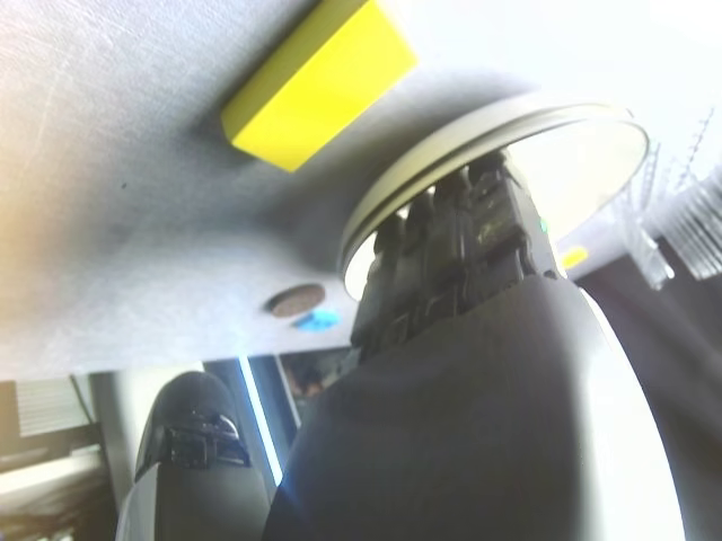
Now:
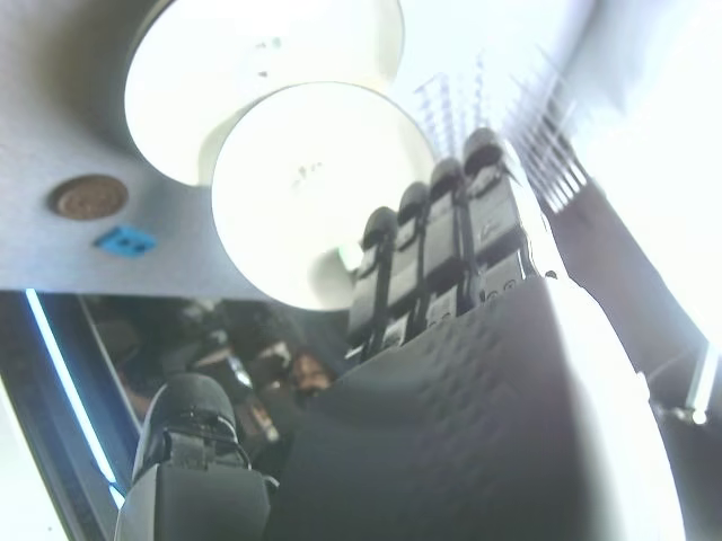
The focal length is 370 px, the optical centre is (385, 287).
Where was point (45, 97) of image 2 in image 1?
[275, 247]
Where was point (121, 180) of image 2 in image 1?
[321, 287]
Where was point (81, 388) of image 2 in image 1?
[265, 409]
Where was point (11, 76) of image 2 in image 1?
[253, 239]
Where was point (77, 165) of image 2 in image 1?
[291, 282]
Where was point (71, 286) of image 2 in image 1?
[271, 350]
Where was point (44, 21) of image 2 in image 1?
[282, 201]
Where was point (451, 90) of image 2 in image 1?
[661, 155]
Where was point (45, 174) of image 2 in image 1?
[267, 291]
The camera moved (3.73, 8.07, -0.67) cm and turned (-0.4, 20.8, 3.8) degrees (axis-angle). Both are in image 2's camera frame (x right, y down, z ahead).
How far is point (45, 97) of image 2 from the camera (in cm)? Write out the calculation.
Match in image 1: (275, 247)
Lens distortion: too large to triangulate
Estimated depth ≈ 18.8 cm
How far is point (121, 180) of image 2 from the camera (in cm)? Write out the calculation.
Match in image 1: (321, 287)
Lens distortion: small
Corrected for the turn = (321, 287) rotated by (0.4, -20.8, -3.8) degrees = (166, 294)
Parallax in y = 294 - 180 = 114 px
Pixels from centre = 294 - 287 = 7 px
Depth = (focal length · move down - pixels from centre · move ahead) / parallax = (370 · 8.07 - 7 · (-0.67)) / 114 = (2985.9 - (-4.69)) / 114 = 2990.59 / 114 = 26.2 cm
